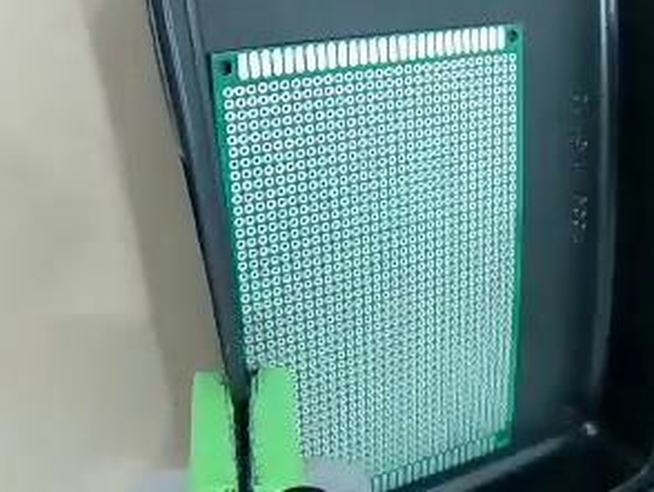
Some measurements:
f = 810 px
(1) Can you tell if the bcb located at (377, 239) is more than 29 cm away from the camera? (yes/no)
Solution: no
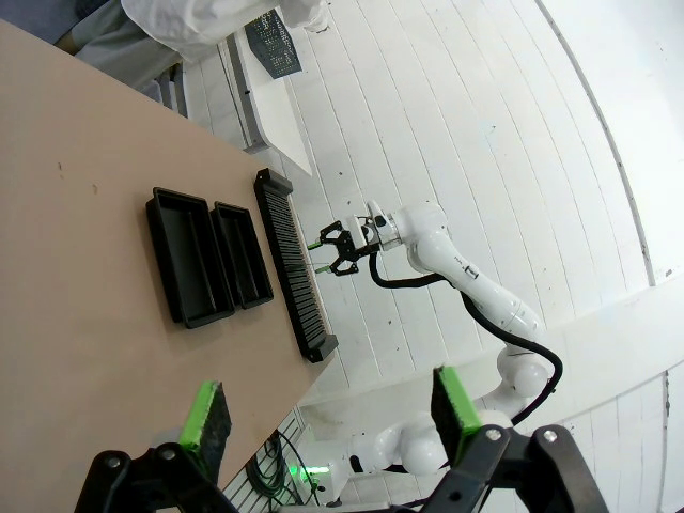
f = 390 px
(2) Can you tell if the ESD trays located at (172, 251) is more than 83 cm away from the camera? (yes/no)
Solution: no
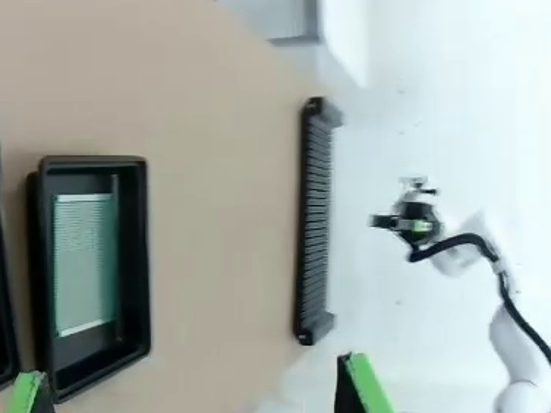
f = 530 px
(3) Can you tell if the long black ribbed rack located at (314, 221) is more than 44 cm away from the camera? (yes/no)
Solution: yes
